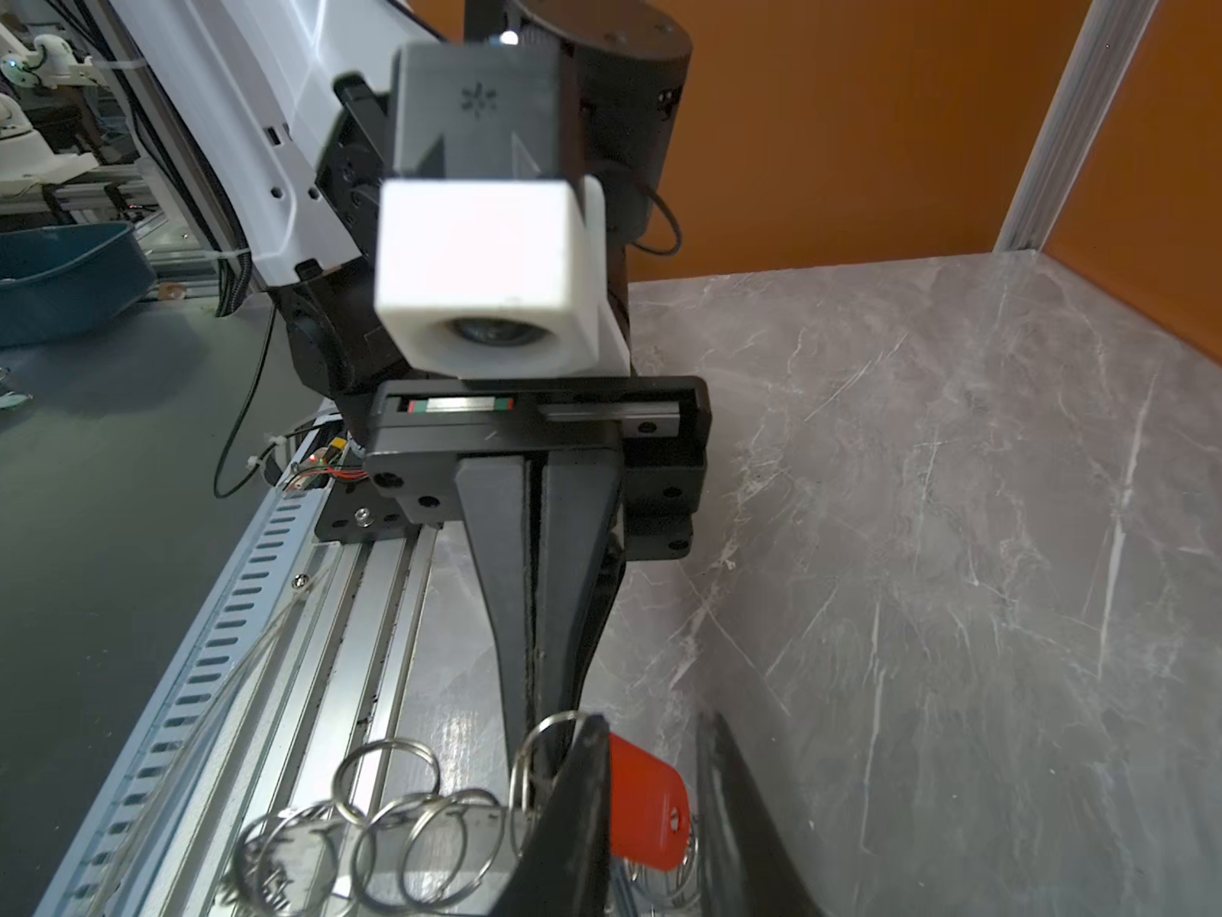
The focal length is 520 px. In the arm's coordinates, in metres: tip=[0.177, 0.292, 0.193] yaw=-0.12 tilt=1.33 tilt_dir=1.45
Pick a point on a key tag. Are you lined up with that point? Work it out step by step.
Key tag: at (647, 788)
Where the gripper would land, going straight down: (646, 825)
Gap right in the picture ≈ 0.000 m
Gap up in the picture ≈ 0.007 m
Picture right, in the arm's axes = (cos(yaw), sin(yaw)) = (cos(-0.12), sin(-0.12)) = (0.993, -0.120)
Picture up, in the arm's axes = (-sin(yaw), cos(yaw)) = (0.120, 0.993)
Move = gap right × picture right + gap up × picture up = 0.000 × (0.993, -0.120) + 0.007 × (0.120, 0.993) = (0.001, 0.007) m
Target = tip + move = (0.177, 0.292) + (0.001, 0.007) = (0.178, 0.299) m
Distance to move = √(0.001² + 0.007²) = 0.007 m
Lined up (within 0.02 m)? 0.007 < 0.02, so yes
